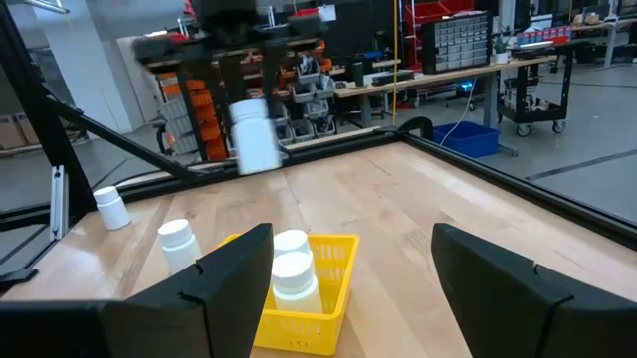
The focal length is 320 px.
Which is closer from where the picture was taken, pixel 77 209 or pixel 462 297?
pixel 462 297

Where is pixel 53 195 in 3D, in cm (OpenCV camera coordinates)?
(-48.3, 2.8, 57.8)

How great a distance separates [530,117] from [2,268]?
11.221 ft

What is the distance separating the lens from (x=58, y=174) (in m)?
0.59

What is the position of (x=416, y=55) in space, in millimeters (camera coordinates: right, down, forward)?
(1040, -1339, 3435)

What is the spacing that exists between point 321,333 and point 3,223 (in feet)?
2.28

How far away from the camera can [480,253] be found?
0.08m

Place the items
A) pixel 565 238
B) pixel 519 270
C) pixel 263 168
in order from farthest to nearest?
pixel 565 238 > pixel 263 168 > pixel 519 270

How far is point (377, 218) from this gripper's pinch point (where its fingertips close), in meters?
0.36

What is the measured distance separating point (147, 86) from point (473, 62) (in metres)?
4.10

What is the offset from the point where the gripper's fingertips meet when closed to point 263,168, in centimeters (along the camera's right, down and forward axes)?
(-6.5, -2.9, 20.1)

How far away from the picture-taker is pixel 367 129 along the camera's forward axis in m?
0.81

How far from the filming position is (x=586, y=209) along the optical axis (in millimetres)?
380

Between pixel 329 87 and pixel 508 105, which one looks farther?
pixel 508 105

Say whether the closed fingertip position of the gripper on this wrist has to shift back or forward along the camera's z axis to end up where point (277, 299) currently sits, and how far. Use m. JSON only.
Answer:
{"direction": "forward", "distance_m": 0.157}

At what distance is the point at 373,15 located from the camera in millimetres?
3412

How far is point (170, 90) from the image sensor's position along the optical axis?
2.34 metres

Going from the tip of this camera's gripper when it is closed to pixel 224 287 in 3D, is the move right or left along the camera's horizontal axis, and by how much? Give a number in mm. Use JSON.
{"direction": "left", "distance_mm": 30}

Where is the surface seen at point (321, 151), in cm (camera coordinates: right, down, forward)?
(0.5, -6.4, 72.9)

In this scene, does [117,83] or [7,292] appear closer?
[7,292]

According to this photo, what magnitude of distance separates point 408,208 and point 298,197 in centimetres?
19.0

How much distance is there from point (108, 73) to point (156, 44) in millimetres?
4733

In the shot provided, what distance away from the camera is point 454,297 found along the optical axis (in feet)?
0.30

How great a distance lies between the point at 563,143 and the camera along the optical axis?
2.70 meters

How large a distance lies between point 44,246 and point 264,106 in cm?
48.7

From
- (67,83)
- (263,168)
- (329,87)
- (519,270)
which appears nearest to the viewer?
(519,270)

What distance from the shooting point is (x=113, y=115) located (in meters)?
4.22
